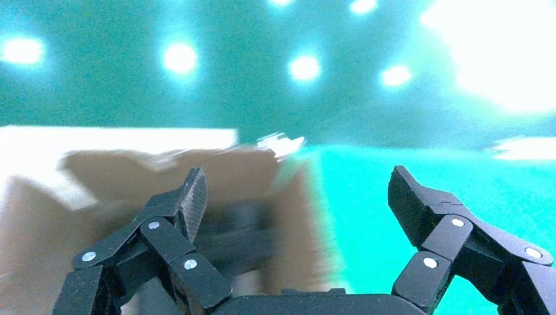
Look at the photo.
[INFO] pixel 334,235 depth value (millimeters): 504
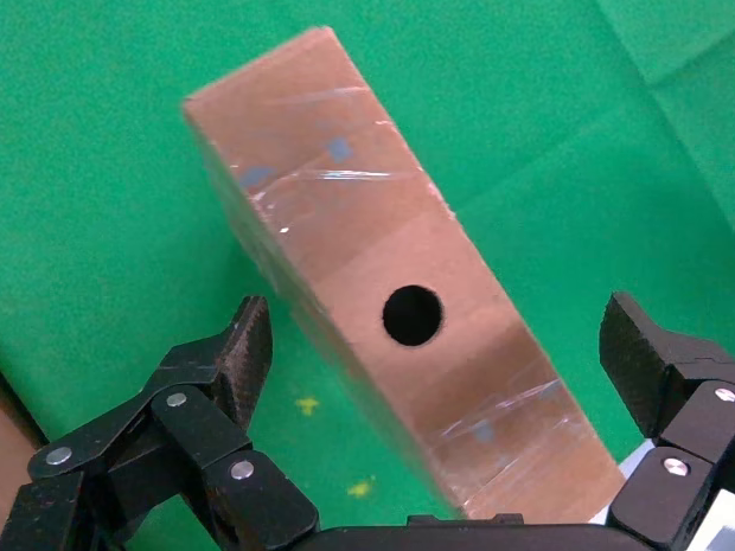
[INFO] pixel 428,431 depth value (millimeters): 195
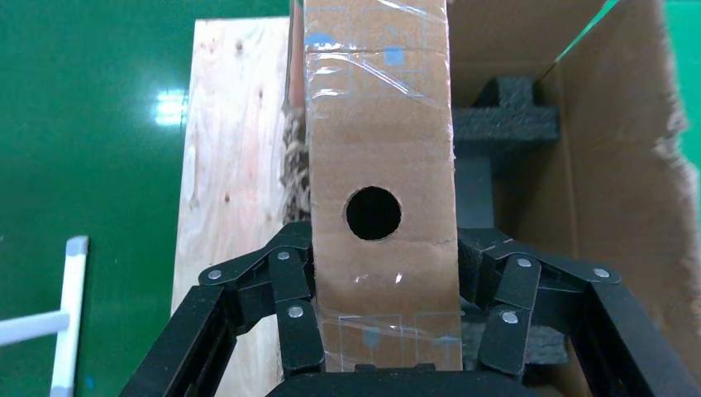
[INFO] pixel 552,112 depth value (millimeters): 425
